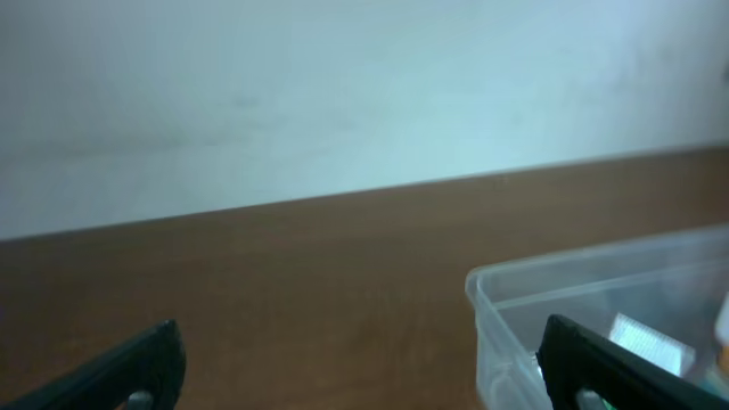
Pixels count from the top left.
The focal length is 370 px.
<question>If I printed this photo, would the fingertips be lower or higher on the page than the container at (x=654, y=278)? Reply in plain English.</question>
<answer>The fingertips are lower in the photo.</answer>
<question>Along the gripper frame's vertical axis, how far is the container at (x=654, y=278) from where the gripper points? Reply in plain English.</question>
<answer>For the arm to point straight at the container at (x=654, y=278), its up/down shift in gripper coordinates is 10.9 cm down.</answer>
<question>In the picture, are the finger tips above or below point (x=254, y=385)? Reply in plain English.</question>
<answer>In the picture, the finger tips are above point (x=254, y=385).</answer>
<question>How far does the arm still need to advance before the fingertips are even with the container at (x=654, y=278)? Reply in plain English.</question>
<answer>The forward offset of the container from the gripper's fingertips along the gripper's axis is 16.8 cm.</answer>
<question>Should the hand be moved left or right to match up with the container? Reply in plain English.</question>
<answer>Compared with the jaws, the container is off to the right.</answer>
